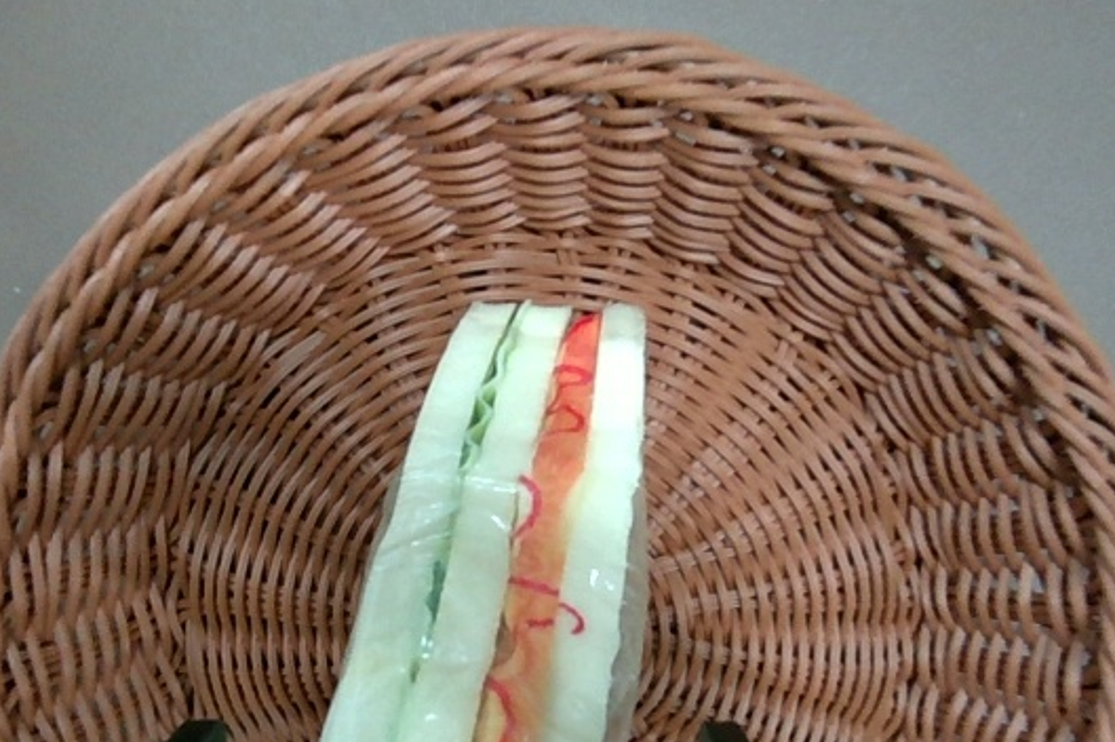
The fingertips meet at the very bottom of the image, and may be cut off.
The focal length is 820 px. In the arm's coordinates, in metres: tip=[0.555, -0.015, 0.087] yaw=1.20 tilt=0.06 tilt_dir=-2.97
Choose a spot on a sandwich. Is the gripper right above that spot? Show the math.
Sandwich: pixel (494, 633)
Where the gripper would land: (470, 736)
Offset right in the image: about 0.006 m
Offset up in the image: about 0.025 m
Image right, in the arm's axes = (cos(yaw), sin(yaw)) = (cos(1.20), sin(1.20)) = (0.362, 0.932)
Image up, in the arm's axes = (-sin(yaw), cos(yaw)) = (-0.932, 0.362)
Move = offset right * image right + offset up * image up = 0.006 * (0.362, 0.932) + 0.025 * (-0.932, 0.362) = (-0.021, 0.015) m
Target = tip + move = (0.555, -0.015) + (-0.021, 0.015) = (0.534, 0.000) m
Distance to move = sqrt((-0.021)^2 + 0.015^2) = 0.026 m
Lined up (within 0.02 m)? 0.026 >= 0.02, so no
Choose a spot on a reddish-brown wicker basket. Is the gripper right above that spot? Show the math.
Reddish-brown wicker basket: pixel (863, 380)
Where the gripper would land: (470, 736)
Offset right in the image: about 0.102 m
Offset up in the image: about 0.070 m
Image right, in the arm's axes = (cos(yaw), sin(yaw)) = (cos(1.20), sin(1.20)) = (0.362, 0.932)
Image up, in the arm's axes = (-sin(yaw), cos(yaw)) = (-0.932, 0.362)
Move = offset right * image right + offset up * image up = 0.102 * (0.362, 0.932) + 0.070 * (-0.932, 0.362) = (-0.028, 0.120) m
Target = tip + move = (0.555, -0.015) + (-0.028, 0.120) = (0.527, 0.105) m
Distance to move = sqrt((-0.028)^2 + 0.120^2) = 0.123 m
Lined up (within 0.02 m)? 0.123 >= 0.02, so no
